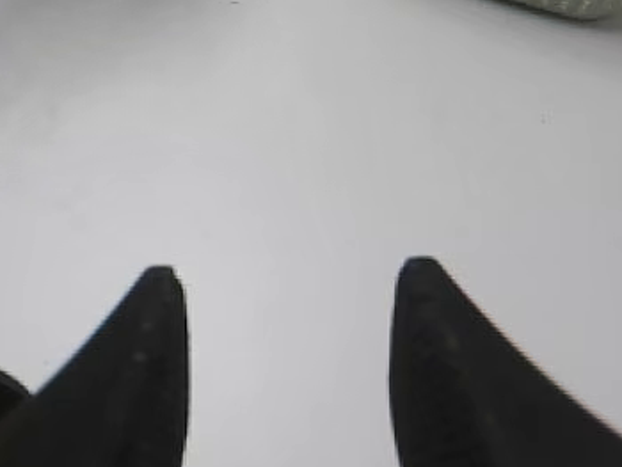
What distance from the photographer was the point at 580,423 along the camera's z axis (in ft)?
0.271

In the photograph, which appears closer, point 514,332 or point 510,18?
point 514,332

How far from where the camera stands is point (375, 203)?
16.18 inches

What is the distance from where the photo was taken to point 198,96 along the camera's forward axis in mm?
442

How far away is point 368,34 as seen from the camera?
1.554 feet

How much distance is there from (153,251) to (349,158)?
4.13 inches

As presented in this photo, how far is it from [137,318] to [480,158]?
34.7 cm

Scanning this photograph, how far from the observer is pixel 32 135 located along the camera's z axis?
422 millimetres

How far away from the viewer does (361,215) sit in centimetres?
40.7

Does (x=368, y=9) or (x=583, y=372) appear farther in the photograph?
(x=368, y=9)

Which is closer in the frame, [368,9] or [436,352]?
[436,352]

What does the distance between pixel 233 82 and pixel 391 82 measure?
0.083 meters

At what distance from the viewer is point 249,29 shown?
1.545 ft

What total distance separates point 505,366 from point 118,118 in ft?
1.199

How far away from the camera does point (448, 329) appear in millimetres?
99

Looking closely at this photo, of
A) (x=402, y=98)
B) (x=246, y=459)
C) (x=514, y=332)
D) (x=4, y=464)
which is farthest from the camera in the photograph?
(x=402, y=98)

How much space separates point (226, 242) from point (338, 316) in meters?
0.061

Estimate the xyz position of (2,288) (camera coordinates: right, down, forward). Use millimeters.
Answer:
(-132, 23, 377)

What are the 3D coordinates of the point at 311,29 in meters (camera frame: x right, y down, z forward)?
(0.001, -0.113, 0.474)

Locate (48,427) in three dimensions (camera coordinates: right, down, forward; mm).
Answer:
(-24, 17, 82)

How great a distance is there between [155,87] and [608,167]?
23.0 centimetres

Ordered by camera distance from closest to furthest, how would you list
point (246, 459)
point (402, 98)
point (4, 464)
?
point (4, 464) → point (246, 459) → point (402, 98)

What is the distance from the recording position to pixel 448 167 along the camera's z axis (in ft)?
1.394
